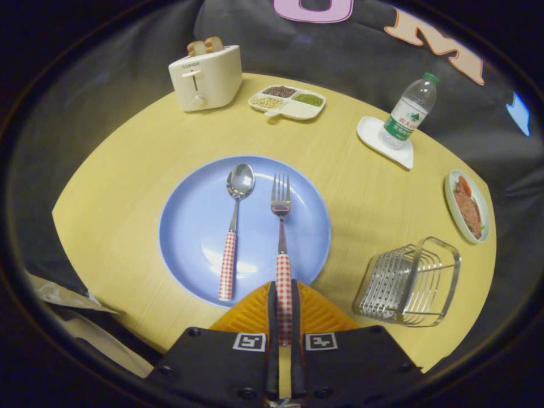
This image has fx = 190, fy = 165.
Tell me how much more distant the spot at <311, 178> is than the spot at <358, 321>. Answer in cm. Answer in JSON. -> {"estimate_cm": 11}
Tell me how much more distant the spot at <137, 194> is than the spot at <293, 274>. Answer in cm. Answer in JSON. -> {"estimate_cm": 7}
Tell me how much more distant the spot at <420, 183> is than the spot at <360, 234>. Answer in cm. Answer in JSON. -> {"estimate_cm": 5}
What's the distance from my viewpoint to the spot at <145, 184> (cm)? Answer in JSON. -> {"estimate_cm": 28}
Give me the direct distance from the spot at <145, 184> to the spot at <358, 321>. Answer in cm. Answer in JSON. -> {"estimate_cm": 42}
